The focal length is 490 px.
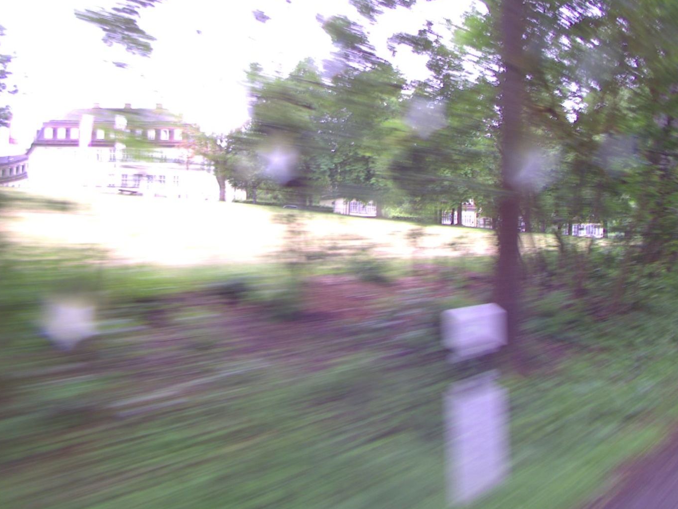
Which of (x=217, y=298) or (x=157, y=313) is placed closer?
(x=157, y=313)

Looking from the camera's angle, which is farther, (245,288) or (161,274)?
(161,274)

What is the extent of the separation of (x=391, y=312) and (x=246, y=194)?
9.44ft

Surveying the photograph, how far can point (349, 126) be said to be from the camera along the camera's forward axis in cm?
447

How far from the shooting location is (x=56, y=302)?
5192 mm

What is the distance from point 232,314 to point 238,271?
81.0 inches

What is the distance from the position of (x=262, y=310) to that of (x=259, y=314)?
20cm

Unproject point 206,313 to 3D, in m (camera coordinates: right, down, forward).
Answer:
(-1.46, 0.62, 5.38)

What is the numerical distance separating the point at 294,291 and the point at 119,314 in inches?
86.9

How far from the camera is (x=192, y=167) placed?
558 cm

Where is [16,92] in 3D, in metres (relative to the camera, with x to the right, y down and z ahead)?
(-3.33, -1.61, 4.98)

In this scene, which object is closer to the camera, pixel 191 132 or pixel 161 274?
pixel 191 132

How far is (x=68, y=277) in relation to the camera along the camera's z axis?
542 centimetres

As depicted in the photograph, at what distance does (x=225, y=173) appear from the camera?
772 centimetres

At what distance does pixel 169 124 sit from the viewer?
8.59 meters

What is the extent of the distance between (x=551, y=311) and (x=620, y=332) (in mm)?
1295

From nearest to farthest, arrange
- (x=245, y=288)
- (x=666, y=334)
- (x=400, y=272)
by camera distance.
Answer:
(x=245, y=288) < (x=666, y=334) < (x=400, y=272)

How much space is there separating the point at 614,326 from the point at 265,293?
17.9 ft

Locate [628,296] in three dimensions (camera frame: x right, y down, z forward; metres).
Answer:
(5.69, 0.79, 9.81)

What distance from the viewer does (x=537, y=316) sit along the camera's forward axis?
24.4 feet

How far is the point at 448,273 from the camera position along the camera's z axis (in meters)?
9.36

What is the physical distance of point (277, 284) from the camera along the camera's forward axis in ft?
20.6

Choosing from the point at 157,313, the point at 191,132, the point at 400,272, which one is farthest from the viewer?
the point at 400,272
